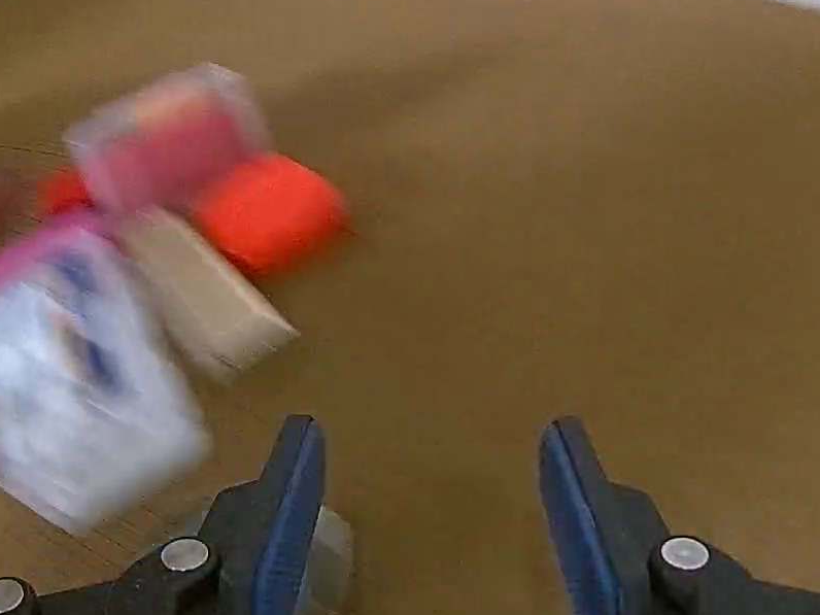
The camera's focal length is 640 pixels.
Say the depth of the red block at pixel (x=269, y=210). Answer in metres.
0.214 metres
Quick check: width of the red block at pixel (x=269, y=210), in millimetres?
44 millimetres
